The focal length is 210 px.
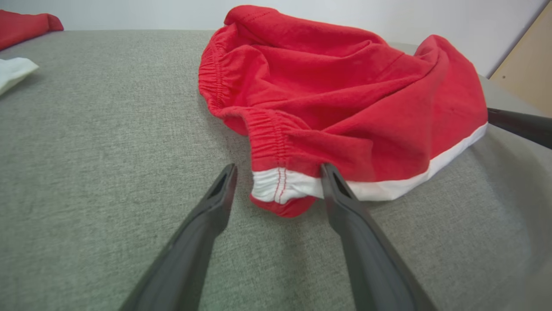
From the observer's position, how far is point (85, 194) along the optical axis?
0.367ft

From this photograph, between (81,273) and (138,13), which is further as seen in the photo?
(138,13)

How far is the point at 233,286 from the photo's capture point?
97mm

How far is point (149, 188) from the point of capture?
0.394ft

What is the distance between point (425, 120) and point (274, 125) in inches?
4.32

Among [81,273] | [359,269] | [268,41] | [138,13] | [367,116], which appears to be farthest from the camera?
[138,13]

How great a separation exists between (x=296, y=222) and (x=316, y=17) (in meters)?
0.610

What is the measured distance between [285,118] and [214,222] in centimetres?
6.2

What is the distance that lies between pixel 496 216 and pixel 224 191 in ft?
0.657

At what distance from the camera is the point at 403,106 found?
0.449 feet

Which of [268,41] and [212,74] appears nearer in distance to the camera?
[212,74]

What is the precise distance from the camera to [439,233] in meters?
0.133

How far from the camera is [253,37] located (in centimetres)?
19.5

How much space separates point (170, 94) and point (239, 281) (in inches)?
5.94

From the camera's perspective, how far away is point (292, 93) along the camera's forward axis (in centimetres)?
16.0

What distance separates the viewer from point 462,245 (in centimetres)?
12.9

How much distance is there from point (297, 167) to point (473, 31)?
1.210 metres

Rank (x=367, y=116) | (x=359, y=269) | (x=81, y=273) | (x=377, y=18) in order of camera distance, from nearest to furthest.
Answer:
(x=359, y=269)
(x=81, y=273)
(x=367, y=116)
(x=377, y=18)

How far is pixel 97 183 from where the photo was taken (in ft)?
0.383

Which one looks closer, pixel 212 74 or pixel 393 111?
pixel 393 111

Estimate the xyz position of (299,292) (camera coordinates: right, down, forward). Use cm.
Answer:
(1.2, 6.8, 10.0)

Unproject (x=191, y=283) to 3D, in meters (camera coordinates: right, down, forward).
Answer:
(-0.024, 0.039, 0.060)

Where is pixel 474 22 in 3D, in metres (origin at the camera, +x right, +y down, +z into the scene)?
(0.813, -0.516, 0.798)
